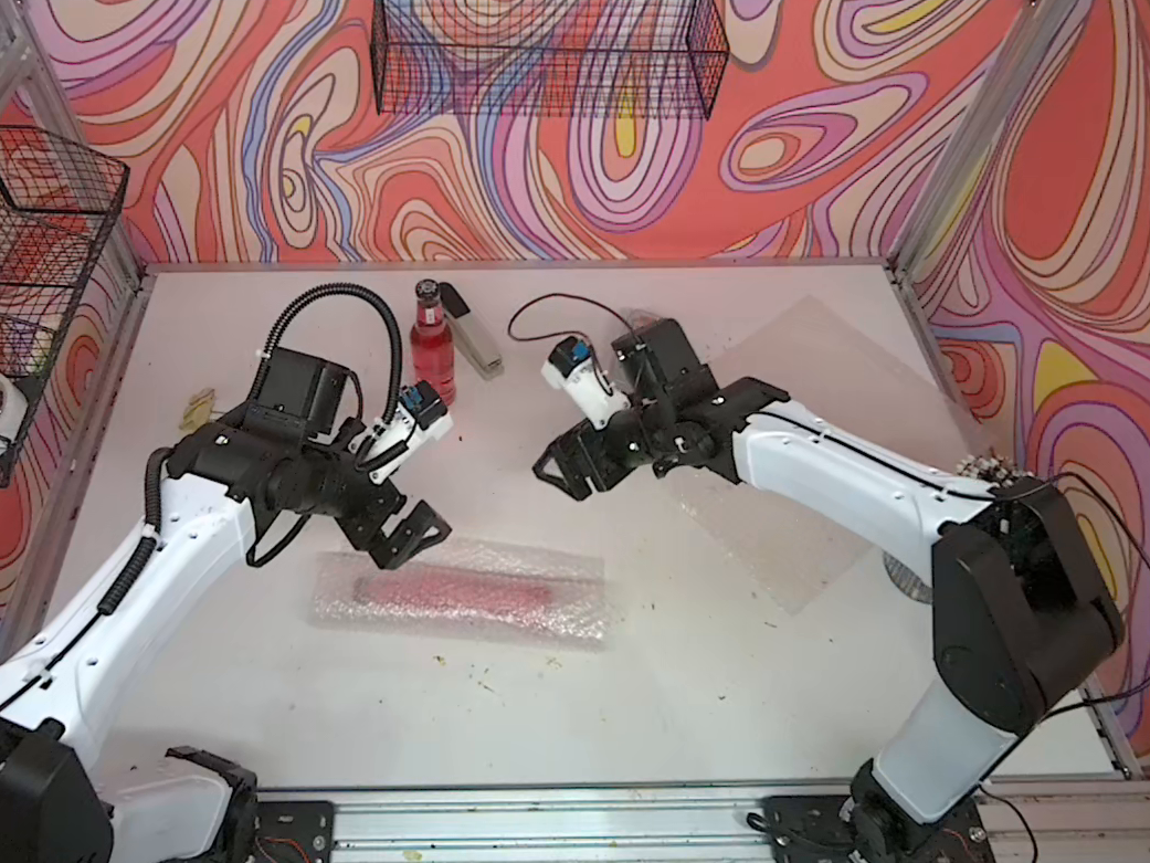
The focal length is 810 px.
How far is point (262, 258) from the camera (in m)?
1.258
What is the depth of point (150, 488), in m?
0.524
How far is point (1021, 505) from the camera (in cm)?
48.6
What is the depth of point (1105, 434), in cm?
86.6
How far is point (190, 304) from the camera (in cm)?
125.4
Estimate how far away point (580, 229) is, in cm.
122.4
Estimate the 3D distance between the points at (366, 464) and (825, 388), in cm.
67.1
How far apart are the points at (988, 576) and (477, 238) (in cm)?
87.9
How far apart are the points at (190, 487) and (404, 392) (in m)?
0.204
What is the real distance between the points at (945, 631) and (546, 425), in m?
0.597
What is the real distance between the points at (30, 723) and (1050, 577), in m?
0.594
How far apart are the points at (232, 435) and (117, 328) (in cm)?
73.0
